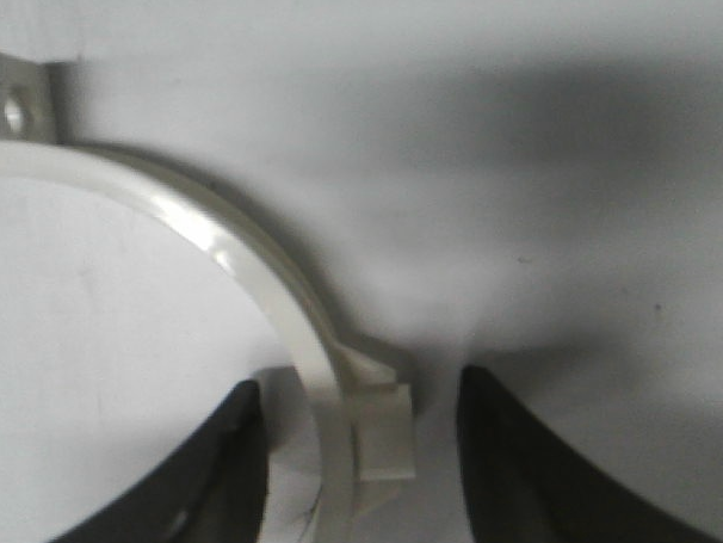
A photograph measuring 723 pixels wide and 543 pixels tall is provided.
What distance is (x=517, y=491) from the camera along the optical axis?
2.92 inches

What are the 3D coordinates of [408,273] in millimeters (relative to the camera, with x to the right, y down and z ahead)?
(10, 1, 125)

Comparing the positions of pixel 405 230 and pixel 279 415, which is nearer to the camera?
pixel 279 415

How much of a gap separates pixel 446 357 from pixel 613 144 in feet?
0.184

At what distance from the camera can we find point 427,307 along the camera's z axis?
127mm

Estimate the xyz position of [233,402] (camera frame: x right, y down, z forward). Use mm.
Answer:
(-22, 23, 103)

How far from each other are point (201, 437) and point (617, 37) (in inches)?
4.26

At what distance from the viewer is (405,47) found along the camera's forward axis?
4.66 inches

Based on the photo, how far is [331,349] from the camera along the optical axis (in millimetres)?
112

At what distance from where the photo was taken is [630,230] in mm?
125

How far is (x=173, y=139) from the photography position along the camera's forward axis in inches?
4.73

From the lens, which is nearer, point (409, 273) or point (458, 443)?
point (458, 443)

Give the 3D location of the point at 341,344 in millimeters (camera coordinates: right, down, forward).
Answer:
(-4, 14, 117)

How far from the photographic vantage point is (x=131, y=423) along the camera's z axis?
5.12 inches

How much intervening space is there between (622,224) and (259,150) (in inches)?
3.04

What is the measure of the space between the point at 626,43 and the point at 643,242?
1.60 inches

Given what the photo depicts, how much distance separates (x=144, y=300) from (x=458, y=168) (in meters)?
0.072

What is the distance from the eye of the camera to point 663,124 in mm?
121

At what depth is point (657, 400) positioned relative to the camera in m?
0.131

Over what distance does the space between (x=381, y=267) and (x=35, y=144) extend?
68 mm
